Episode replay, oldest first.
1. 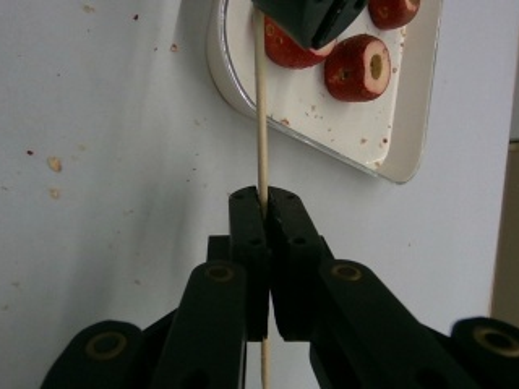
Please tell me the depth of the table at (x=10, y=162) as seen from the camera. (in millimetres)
86 mm
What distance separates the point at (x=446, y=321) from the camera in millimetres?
301 mm
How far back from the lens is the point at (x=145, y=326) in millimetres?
115 mm
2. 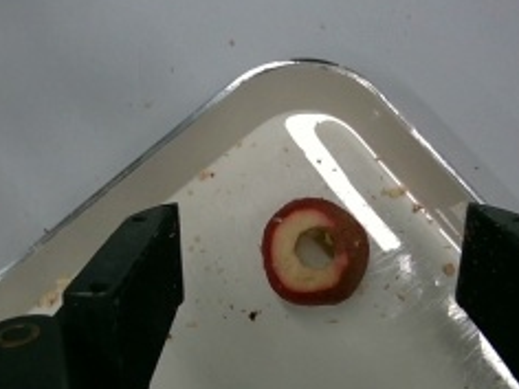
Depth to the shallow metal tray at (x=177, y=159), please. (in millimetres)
144 mm
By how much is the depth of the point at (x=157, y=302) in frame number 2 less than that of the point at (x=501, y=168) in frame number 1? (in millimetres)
301 mm
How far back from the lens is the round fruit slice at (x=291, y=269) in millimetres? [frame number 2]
122 mm
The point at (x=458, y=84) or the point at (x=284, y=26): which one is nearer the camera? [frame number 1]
The point at (x=284, y=26)
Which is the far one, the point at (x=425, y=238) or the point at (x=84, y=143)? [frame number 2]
The point at (x=84, y=143)
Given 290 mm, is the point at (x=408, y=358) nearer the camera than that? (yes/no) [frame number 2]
Yes
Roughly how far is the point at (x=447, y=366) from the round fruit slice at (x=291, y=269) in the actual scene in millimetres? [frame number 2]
51 mm
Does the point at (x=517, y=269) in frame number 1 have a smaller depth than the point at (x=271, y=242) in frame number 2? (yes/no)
No
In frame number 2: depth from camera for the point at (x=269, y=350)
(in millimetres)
136 mm
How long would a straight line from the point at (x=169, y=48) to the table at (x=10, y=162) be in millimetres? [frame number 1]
62 mm
